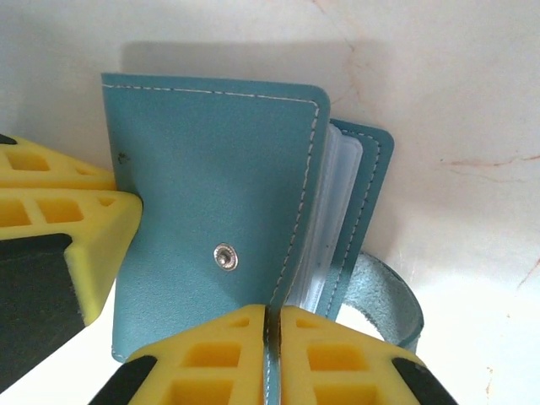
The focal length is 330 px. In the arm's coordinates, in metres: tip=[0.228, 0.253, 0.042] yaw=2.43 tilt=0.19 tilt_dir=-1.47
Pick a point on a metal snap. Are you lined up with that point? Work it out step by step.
Metal snap: pixel (225, 256)
Going straight down, the gripper lands at: (277, 299)
Error right in the picture ≈ -0.016 m
Error up in the picture ≈ 0.014 m
Picture right, in the arm's axes = (cos(yaw), sin(yaw)) = (cos(2.43), sin(2.43)) = (-0.757, 0.653)
Picture up, in the arm's axes = (-sin(yaw), cos(yaw)) = (-0.653, -0.757)
Move = error right × picture right + error up × picture up = -0.016 × (-0.757, 0.653) + 0.014 × (-0.653, -0.757) = (0.003, -0.021) m
Target = tip + move = (0.228, 0.253) + (0.003, -0.021) = (0.231, 0.232) m
Length of the move = √(0.003² + (-0.021)²) = 0.021 m
Lined up (within 0.02 m)? 0.021 ≥ 0.02, so no
